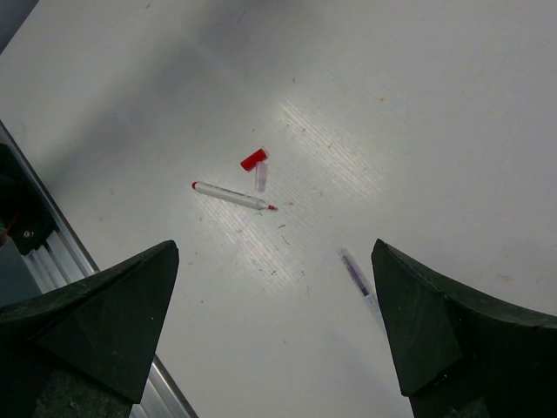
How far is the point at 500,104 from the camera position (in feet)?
1.086

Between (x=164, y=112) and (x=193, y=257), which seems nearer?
(x=193, y=257)

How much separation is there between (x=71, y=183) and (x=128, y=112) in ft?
0.452

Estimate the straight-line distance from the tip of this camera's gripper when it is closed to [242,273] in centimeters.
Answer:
25.5

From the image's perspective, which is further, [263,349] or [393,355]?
[263,349]

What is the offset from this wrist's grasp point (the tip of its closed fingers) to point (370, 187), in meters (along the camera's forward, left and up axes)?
(0.211, -0.095, 0.039)

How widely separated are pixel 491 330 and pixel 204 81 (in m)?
0.455

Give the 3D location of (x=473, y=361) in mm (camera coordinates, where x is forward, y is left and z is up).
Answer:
(69, -38, -31)

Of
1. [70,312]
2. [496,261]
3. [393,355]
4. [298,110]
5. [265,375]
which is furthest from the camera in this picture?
[298,110]

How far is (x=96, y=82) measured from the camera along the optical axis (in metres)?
0.518

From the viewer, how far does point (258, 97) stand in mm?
420

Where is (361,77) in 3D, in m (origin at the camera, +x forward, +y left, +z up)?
(0.381, -0.085, 0.144)

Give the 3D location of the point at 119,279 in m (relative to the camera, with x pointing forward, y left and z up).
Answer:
(0.099, 0.048, -0.021)

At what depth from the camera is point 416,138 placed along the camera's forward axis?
1.157ft

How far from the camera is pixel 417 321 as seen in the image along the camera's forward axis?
0.098 metres

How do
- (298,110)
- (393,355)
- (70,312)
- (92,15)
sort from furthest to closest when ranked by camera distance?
(92,15)
(298,110)
(393,355)
(70,312)

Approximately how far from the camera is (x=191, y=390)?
395mm

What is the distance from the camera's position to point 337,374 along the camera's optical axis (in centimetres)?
34.4

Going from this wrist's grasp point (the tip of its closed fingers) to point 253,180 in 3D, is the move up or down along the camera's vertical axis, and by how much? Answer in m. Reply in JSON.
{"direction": "up", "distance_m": 0.050}

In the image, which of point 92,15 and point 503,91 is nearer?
point 503,91

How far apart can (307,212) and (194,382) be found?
238mm

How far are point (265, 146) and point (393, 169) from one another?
149 mm

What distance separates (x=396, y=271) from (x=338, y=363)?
0.874 ft

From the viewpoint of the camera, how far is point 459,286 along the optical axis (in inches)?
3.71

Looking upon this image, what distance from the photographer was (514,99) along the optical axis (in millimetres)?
327

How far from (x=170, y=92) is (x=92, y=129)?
0.464ft

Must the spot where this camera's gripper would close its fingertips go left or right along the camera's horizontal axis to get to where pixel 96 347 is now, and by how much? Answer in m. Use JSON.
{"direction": "left", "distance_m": 0.043}
